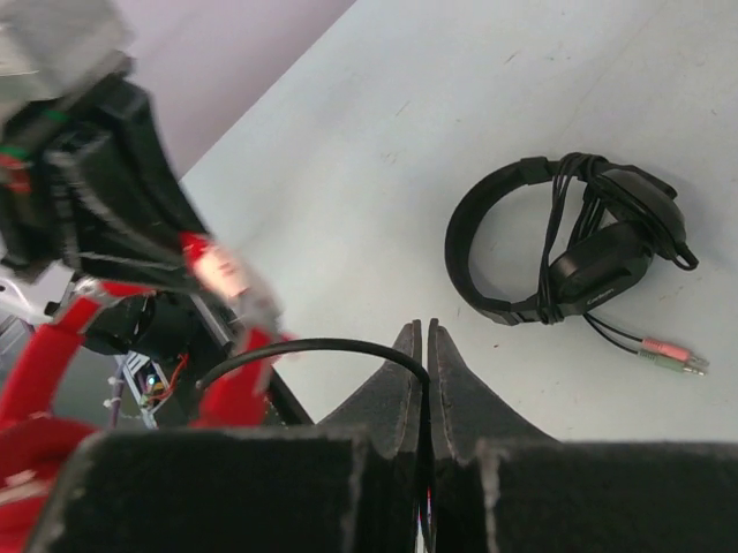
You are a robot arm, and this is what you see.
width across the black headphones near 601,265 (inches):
8
